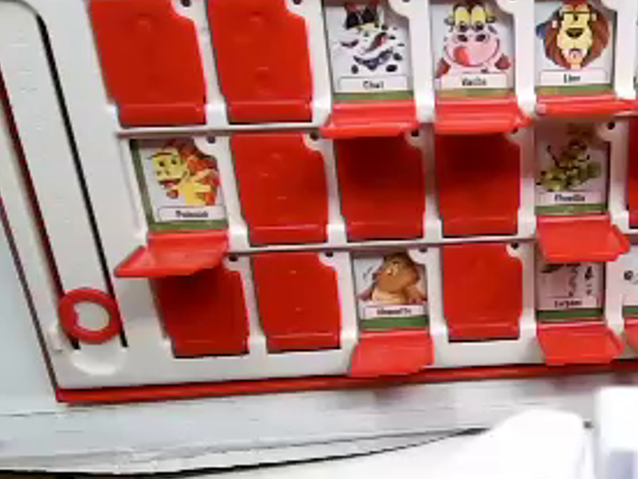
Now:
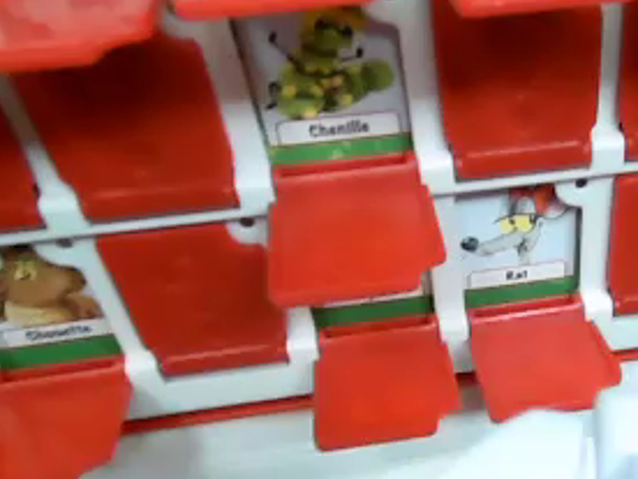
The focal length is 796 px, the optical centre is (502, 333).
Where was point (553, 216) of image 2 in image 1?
out of view
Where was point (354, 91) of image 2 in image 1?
[581, 178]
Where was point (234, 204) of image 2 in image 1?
[514, 231]
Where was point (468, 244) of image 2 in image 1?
[627, 275]
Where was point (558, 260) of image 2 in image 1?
out of view
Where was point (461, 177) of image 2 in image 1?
[631, 224]
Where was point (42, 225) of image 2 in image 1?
[421, 235]
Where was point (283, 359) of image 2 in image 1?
[515, 335]
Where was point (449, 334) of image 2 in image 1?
[614, 326]
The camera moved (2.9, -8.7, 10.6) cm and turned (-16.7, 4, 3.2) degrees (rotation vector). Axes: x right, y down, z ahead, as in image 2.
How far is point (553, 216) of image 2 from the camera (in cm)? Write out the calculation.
Match in image 1: out of view, so can't triangulate
Estimated depth ≈ 16.7 cm
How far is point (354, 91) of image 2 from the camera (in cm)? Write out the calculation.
Match in image 1: (581, 178)
Lens distortion: small
With the camera's turn undone = (581, 178) rotated by (16.7, -4, -3.2) degrees = (514, -87)
Parallax in y = -87 - 91 = -178 px
Pixels from centre = -87 - 333 = -420 px
Depth = (focal length × move down - pixels from centre × move ahead) / parallax = (796 × (-8.7) - (-420) × 10.6) / (-178) = (-6925.2 - (-4452)) / (-178) = -2473.2 / (-178) = 13.9 cm
